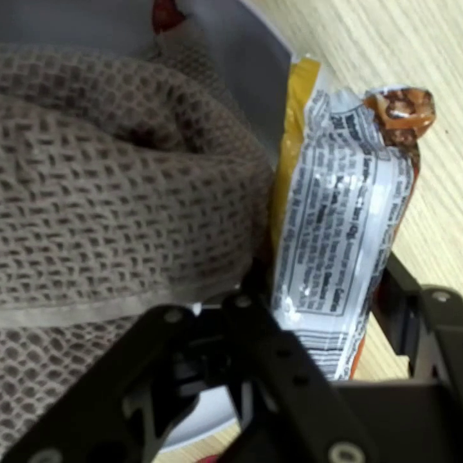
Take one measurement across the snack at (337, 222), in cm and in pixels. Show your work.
Actual size ≈ 3.6 cm
Edges: (271, 204), (392, 238)
Apparent size = √((392 − 271)² + (238 − 204)²) = 126 px
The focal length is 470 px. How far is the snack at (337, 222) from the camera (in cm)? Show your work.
Distance = focal length × actual size ÷ apparent size = 470 × 3.6 ÷ 126 = 13.4 cm
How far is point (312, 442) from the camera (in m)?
0.071
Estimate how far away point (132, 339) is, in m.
0.110
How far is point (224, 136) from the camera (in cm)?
14.1
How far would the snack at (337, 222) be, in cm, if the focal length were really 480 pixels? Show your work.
Distance = focal length × actual size ÷ apparent size = 480 × 3.6 ÷ 126 = 13.7 cm
